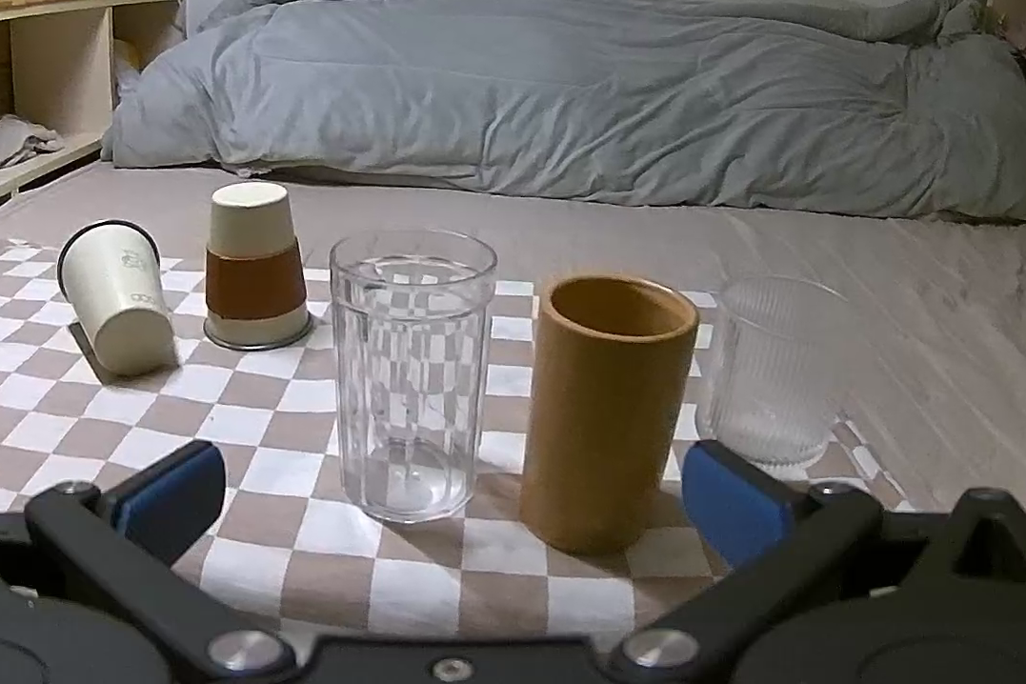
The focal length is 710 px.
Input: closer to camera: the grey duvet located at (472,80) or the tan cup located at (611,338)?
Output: the tan cup
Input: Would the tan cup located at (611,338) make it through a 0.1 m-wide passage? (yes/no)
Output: yes
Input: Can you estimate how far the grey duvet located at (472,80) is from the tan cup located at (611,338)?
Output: 0.953 m
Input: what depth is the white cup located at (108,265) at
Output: 0.453 m
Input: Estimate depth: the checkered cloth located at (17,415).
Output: 0.382 m
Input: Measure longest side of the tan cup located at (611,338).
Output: 0.135 m
